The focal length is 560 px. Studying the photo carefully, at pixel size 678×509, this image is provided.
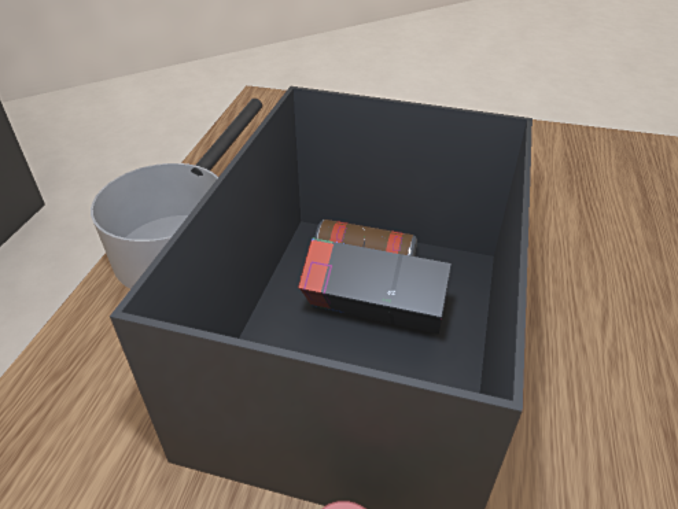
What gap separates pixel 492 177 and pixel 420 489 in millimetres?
398

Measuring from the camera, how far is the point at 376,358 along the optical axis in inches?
25.90

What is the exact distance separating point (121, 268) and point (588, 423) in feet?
1.909

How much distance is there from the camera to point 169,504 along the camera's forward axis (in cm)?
53.9

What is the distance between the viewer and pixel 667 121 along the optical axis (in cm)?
233.8

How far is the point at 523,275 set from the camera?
45.1 cm

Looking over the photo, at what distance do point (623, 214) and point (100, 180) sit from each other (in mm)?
1749

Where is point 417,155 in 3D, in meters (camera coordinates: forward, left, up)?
(0.713, -0.102, 0.128)

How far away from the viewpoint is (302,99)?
70.5cm

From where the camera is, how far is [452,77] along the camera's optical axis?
2649mm

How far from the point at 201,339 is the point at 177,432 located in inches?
6.22

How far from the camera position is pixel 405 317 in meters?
0.643

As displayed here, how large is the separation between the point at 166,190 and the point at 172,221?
50mm

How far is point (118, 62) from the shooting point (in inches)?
102.32

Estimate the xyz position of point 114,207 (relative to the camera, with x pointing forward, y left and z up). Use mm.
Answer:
(780, 311, 65)

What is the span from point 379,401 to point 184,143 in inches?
78.28

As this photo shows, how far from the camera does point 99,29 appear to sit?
8.112 ft

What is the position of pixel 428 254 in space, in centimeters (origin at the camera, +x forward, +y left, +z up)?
(79.0, -12.8, 0.0)

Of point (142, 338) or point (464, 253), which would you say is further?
point (464, 253)
